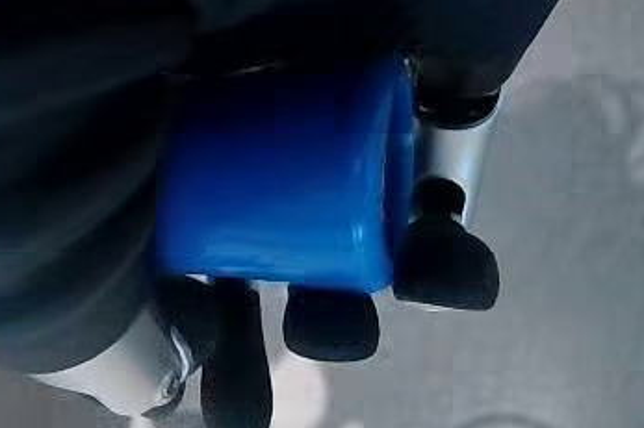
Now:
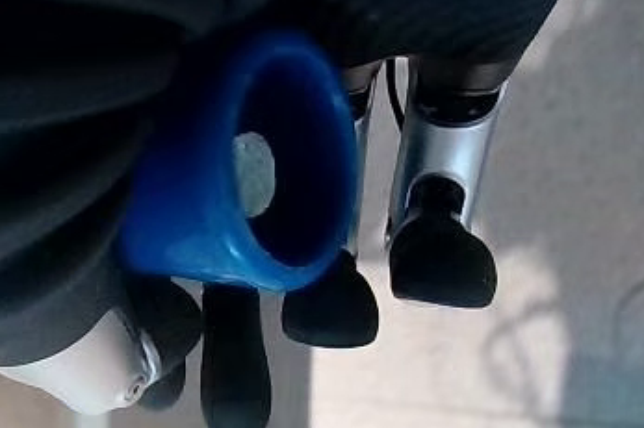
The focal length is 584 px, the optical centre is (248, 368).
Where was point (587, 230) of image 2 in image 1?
out of view
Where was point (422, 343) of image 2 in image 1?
out of view
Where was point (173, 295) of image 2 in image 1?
on the gripper
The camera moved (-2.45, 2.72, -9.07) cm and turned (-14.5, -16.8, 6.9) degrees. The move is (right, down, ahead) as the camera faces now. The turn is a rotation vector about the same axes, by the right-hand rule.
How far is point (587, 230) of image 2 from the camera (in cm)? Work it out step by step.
In image 1: out of view, so can't triangulate
Estimated depth ≈ 45.2 cm
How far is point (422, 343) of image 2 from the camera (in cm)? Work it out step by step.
In image 1: out of view, so can't triangulate
Estimated depth ≈ 54.0 cm
